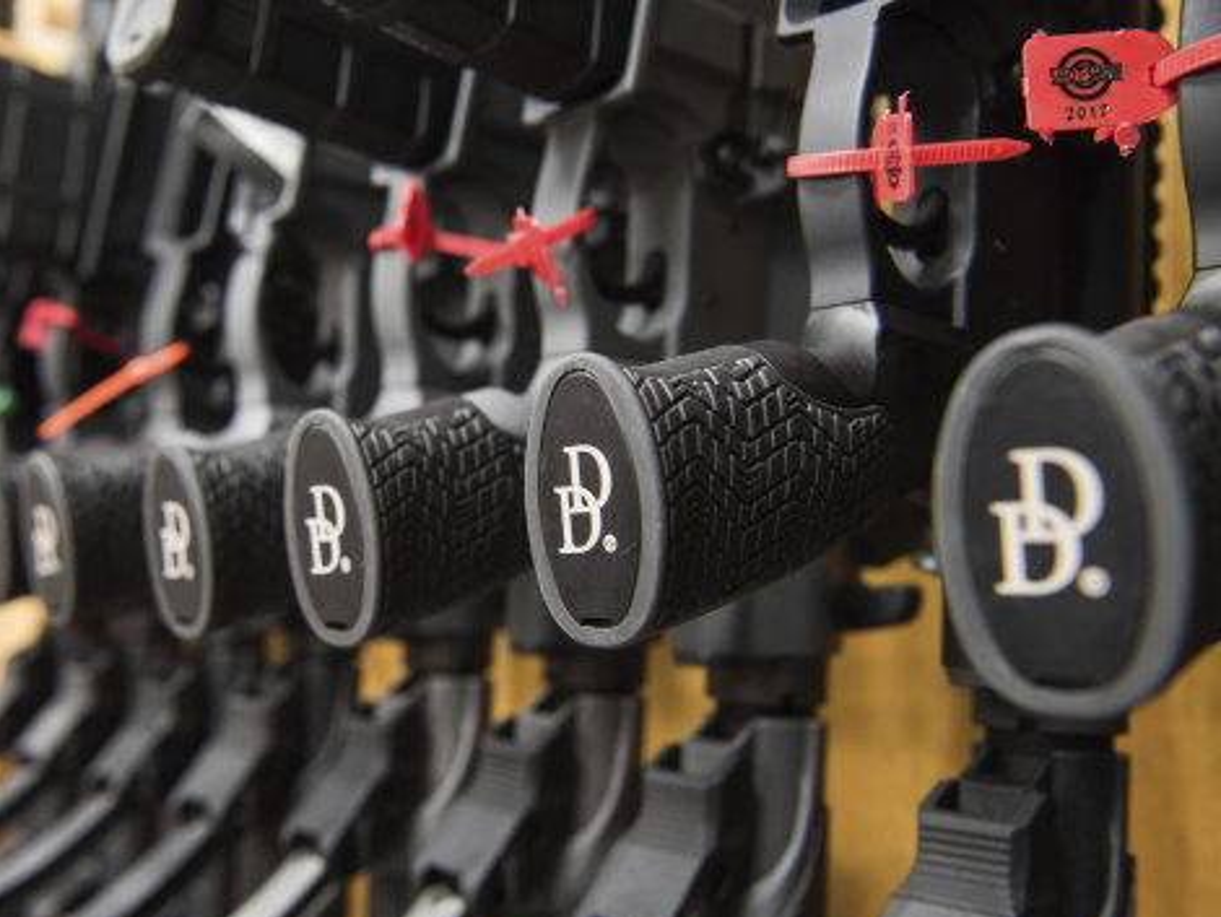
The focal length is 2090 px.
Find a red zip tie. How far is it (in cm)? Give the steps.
Position in the image: (900, 157)
Endpoints: (788, 167), (1027, 144)
Size in pixels = √((1027 − 788)² + (167 − 144)²) = 240 px
Actual size ≈ 4.8 cm
Depth = focal length × actual size ÷ size in pixels = 2090 × 4.8 ÷ 240 = 41.8 cm
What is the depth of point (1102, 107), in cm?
39.7
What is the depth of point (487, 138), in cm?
56.5
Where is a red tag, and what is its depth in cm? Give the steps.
Position in the image: (1095, 84)
Endpoints: (1024, 84), (1172, 89)
Size in pixels = √((1172 − 1024)² + (89 − 84)²) = 148 px
Actual size ≈ 2.8 cm
Depth = focal length × actual size ÷ size in pixels = 2090 × 2.8 ÷ 148 = 39.5 cm
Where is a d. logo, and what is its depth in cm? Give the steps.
Position in the image: (1050, 526)
Endpoints: (1045, 596), (1053, 448)
Size in pixels = √((1053 − 1045)² + (596 − 448)²) = 148 px
Actual size ≈ 2.4 cm
Depth = focal length × actual size ÷ size in pixels = 2090 × 2.4 ÷ 148 = 33.9 cm
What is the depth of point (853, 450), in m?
0.41
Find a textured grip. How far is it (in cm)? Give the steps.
Position in the image: (692, 481)
Endpoints: (531, 536), (887, 419)
Size in pixels = √((887 − 531)² + (536 − 419)²) = 375 px
Actual size ≈ 7.0 cm
Depth = focal length × actual size ÷ size in pixels = 2090 × 7.0 ÷ 375 = 39.0 cm
